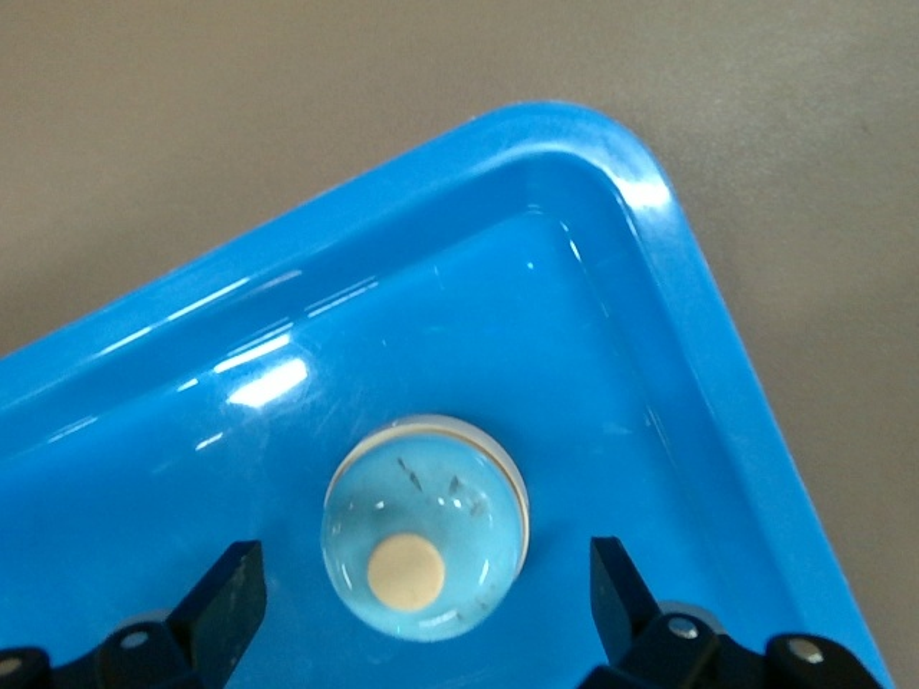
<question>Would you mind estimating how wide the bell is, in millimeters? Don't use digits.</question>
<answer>Sixty millimetres.</answer>
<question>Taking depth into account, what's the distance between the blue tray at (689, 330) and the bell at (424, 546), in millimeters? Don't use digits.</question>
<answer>Eighty-nine millimetres.</answer>
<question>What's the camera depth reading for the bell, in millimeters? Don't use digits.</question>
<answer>One hundred forty-two millimetres.</answer>
